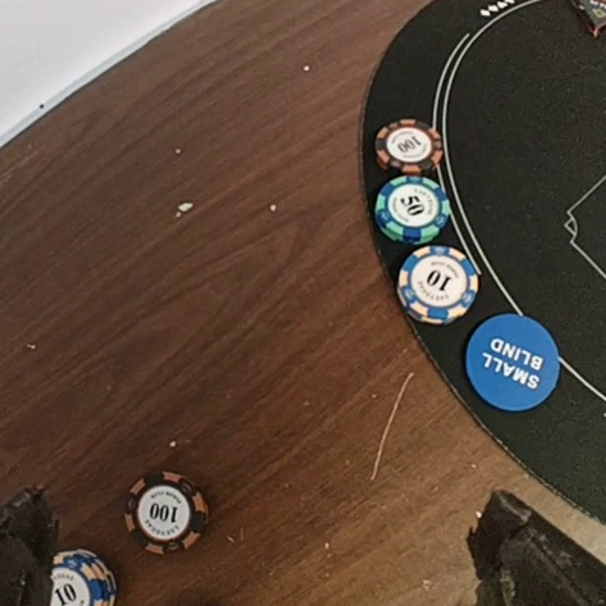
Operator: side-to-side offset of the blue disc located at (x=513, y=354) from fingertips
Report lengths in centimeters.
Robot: Right: 12 centimeters.
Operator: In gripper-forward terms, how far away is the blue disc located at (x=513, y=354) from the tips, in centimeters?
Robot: 13 centimeters.
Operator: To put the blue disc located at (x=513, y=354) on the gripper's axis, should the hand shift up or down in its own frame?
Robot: Down.
